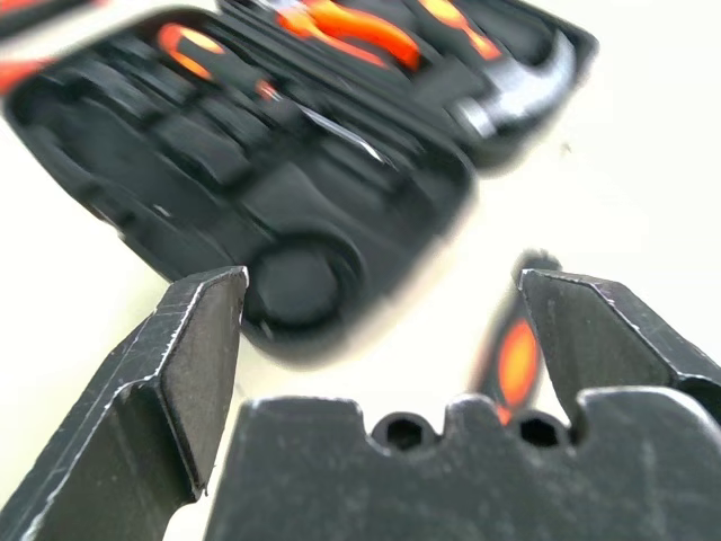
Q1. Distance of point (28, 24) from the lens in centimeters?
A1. around 30.7cm

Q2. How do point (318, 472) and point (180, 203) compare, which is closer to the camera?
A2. point (318, 472)

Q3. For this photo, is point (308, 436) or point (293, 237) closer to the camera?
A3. point (308, 436)

